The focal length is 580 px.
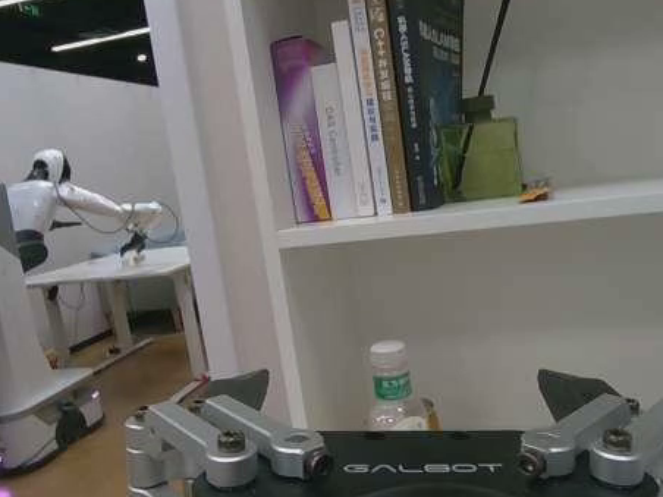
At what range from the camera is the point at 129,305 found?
479.8 centimetres

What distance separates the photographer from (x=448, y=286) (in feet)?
2.676

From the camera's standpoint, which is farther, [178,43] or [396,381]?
[178,43]

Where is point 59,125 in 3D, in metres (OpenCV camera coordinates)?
(-2.116, -0.964, 4.643)

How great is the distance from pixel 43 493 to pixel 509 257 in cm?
241.3

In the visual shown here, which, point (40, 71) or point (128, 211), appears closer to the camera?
point (128, 211)

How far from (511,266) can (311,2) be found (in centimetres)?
45.4

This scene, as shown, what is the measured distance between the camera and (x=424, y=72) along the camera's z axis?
24.10 inches

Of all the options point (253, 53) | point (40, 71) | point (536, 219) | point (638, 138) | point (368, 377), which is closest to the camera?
point (536, 219)

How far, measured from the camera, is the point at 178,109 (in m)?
0.896

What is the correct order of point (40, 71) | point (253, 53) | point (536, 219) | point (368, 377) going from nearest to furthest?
point (536, 219)
point (253, 53)
point (368, 377)
point (40, 71)

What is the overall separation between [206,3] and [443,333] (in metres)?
0.597

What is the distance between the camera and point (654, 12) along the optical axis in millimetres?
674

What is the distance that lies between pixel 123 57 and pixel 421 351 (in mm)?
6045

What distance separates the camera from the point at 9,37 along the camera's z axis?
5.883m

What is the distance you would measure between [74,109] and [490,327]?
4777 mm

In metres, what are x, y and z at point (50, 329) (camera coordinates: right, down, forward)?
(-1.765, 0.509, 3.757)

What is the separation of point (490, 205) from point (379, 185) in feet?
0.404

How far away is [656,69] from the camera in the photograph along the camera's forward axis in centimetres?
68.5

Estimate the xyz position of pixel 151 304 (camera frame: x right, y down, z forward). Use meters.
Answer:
(-1.441, 0.449, 4.758)

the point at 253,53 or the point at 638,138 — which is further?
the point at 638,138

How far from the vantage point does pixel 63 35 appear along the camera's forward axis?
6153 mm

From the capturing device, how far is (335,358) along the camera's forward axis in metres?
0.753
